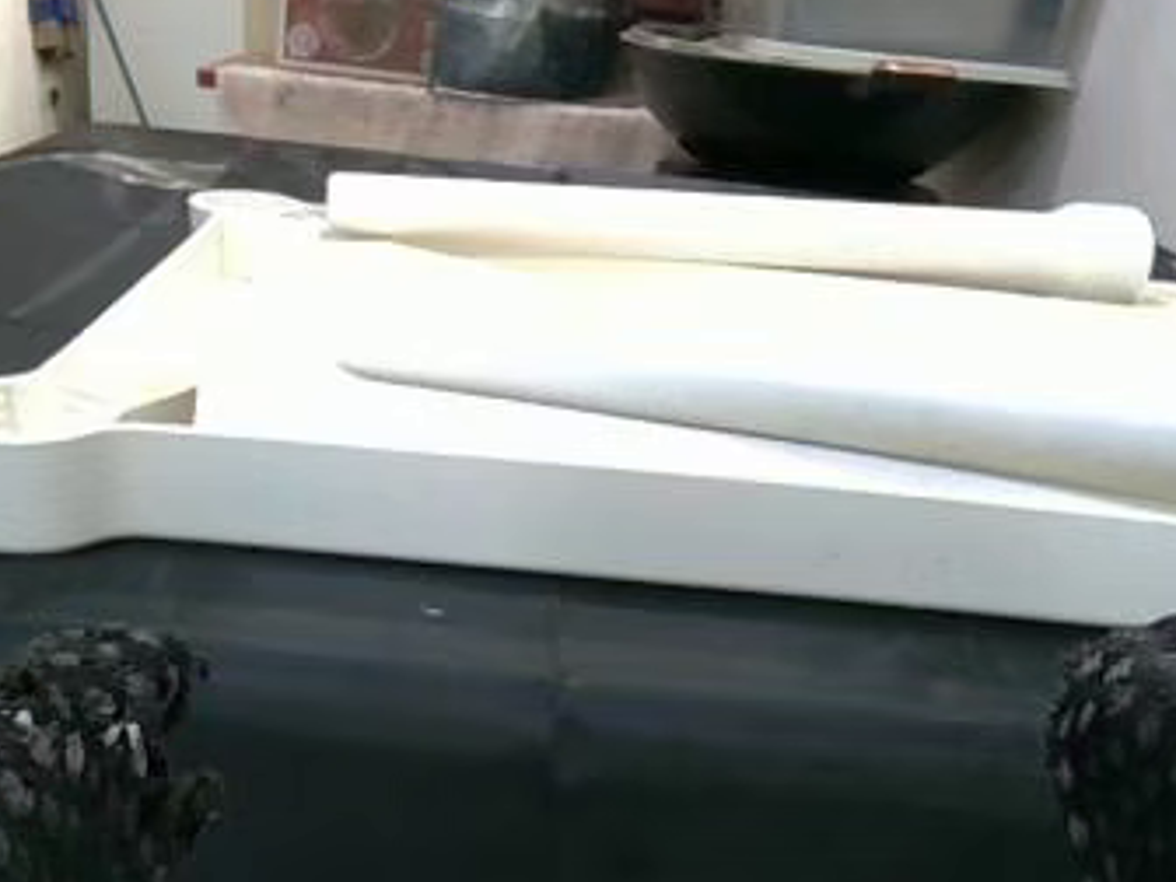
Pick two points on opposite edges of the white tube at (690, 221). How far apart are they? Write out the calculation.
Actual size ≈ 37.9 cm
Edge pixels: (331, 194), (1154, 256)
Size in pixels = sqrt((1154 - 331)^2 + (256 - 194)^2) = 825 px
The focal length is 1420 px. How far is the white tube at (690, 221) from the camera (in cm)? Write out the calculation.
Depth = focal length * actual size / size in pixels = 1420 * 37.9 / 825 = 65.2 cm
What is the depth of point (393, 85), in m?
1.501
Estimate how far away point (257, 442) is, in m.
0.356
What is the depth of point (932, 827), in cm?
31.0
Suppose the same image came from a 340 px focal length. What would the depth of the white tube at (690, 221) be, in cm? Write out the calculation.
Depth = focal length * actual size / size in pixels = 340 * 37.9 / 825 = 15.6 cm
